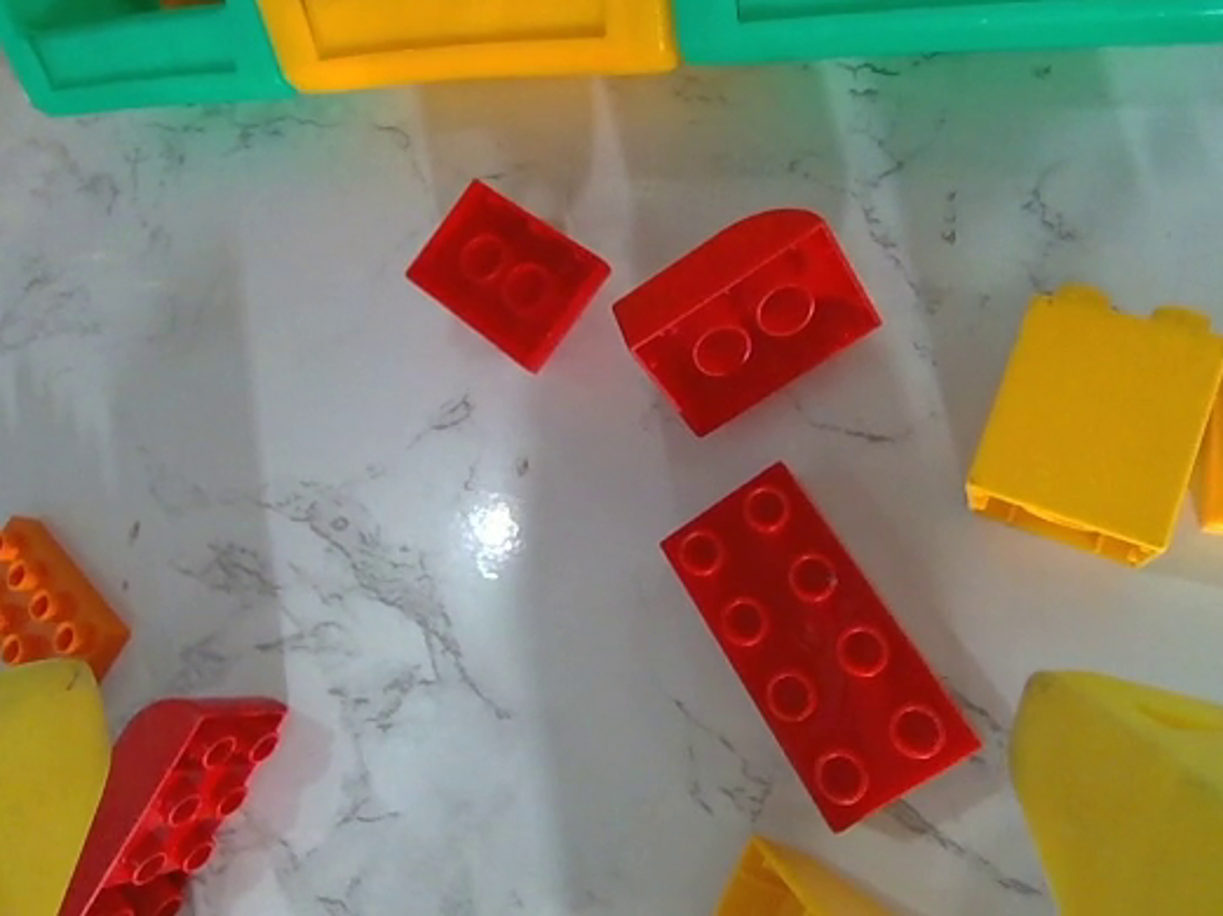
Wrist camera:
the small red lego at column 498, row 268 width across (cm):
3.1
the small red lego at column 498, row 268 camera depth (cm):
23.3
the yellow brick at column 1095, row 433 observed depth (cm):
15.8
